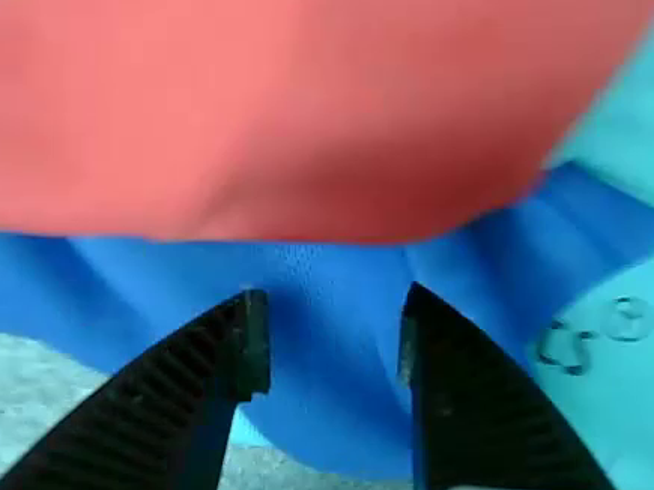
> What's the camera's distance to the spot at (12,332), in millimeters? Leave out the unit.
184
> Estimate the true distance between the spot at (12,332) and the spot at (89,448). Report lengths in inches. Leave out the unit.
4.3
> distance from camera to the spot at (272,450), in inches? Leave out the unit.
8.8
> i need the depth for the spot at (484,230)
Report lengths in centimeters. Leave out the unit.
17.0
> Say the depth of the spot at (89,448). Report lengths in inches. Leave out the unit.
3.5
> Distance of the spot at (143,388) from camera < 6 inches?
yes
